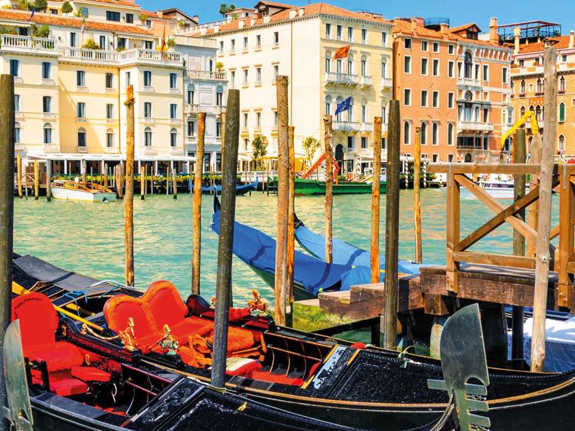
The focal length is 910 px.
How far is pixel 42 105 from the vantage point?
114 feet

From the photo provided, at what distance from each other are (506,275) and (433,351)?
0.86 metres

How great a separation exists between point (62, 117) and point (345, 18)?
14.3 meters

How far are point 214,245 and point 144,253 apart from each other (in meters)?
2.41

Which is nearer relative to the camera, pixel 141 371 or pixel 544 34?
pixel 141 371

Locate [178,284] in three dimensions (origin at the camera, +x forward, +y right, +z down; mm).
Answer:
(14534, -1743, 1100)

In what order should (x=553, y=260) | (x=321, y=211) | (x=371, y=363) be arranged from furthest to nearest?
(x=321, y=211)
(x=553, y=260)
(x=371, y=363)

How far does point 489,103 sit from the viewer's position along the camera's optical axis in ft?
163

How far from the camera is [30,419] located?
3.41m

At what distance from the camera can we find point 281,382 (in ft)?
20.2

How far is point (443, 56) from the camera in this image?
46584 mm

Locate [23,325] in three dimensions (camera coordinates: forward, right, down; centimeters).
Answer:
(667, -193, 80)

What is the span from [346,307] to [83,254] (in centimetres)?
1111

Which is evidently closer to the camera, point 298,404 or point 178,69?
point 298,404

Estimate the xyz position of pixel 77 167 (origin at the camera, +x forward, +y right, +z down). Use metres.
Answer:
(36.49, -8.37, -1.91)

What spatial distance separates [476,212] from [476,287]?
2724 cm

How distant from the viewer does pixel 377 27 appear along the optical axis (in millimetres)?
44163

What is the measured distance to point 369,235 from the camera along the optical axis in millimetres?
24022

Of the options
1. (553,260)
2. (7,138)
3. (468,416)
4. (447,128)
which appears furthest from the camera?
(447,128)

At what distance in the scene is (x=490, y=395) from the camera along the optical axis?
5574 mm

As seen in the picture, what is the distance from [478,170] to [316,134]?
117 ft

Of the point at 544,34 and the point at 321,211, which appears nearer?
the point at 321,211

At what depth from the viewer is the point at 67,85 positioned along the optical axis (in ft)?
117
